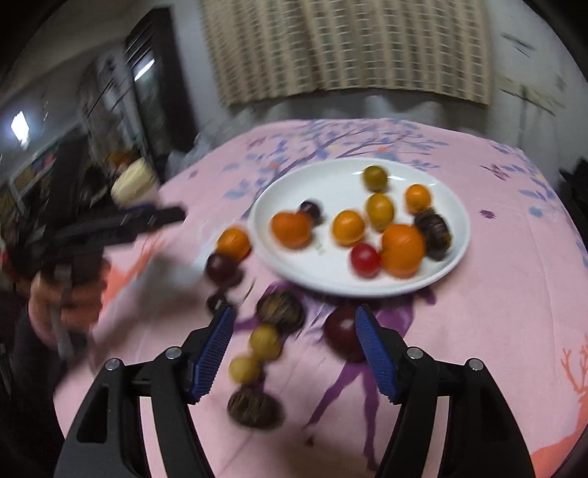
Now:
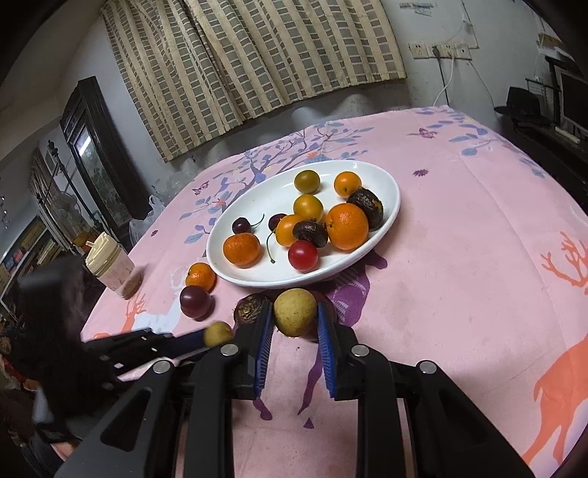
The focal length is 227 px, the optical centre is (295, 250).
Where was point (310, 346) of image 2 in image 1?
[336, 362]
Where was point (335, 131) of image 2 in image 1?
[410, 133]
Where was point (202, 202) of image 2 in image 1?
[253, 158]
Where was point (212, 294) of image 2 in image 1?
[241, 267]
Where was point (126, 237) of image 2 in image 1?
[163, 168]
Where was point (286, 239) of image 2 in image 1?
[345, 235]
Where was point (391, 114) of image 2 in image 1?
[468, 137]
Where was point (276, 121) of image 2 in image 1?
[346, 100]
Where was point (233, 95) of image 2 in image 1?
[311, 60]
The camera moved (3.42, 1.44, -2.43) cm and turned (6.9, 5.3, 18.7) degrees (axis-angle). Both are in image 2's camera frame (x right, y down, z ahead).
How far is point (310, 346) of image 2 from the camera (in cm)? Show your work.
Match in image 1: (336, 362)
Lens distortion: too large to triangulate
Depth by eye ≈ 17.5 cm
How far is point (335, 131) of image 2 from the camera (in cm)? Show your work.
Match in image 1: (410, 133)
Lens distortion: too large to triangulate
Depth by eye ≈ 54.8 cm
